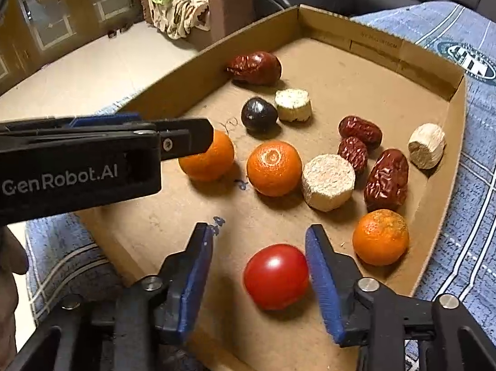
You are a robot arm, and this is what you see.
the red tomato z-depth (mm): 111
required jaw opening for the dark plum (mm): 25
